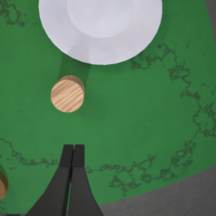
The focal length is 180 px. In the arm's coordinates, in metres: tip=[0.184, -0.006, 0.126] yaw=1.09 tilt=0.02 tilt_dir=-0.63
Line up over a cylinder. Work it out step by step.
Cylinder: at (68, 94)
Where the gripper would land: (80, 104)
Offset right in the picture ≈ -0.014 m
Offset up in the picture ≈ 0.027 m
Picture right, in the arm's axes = (cos(yaw), sin(yaw)) = (cos(1.09), sin(1.09)) = (0.462, 0.887)
Picture up, in the arm's axes = (-sin(yaw), cos(yaw)) = (-0.887, 0.462)
Move = offset right * picture right + offset up * picture up = -0.014 * (0.462, 0.887) + 0.027 * (-0.887, 0.462) = (-0.030, 0.000) m
Goal = tip + move = (0.184, -0.006) + (-0.030, 0.000) = (0.154, -0.006) m
Distance to move = sqrt((-0.030)^2 + 0.000^2) = 0.030 m
Already lined up (within 0.02 m)? 0.030 >= 0.02, so no
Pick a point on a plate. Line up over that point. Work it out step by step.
Plate: at (100, 6)
Where the gripper would land: (80, 104)
Offset right in the picture ≈ 0.028 m
Offset up in the picture ≈ 0.143 m
Picture right, in the arm's axes = (cos(yaw), sin(yaw)) = (cos(1.09), sin(1.09)) = (0.462, 0.887)
Picture up, in the arm's axes = (-sin(yaw), cos(yaw)) = (-0.887, 0.462)
Move = offset right * picture right + offset up * picture up = 0.028 * (0.462, 0.887) + 0.143 * (-0.887, 0.462) = (-0.114, 0.091) m
Goal = tip + move = (0.184, -0.006) + (-0.114, 0.091) = (0.070, 0.085) m
Distance to move = sqrt((-0.114)^2 + 0.091^2) = 0.146 m
Already lined up (within 0.02 m)? 0.146 >= 0.02, so no
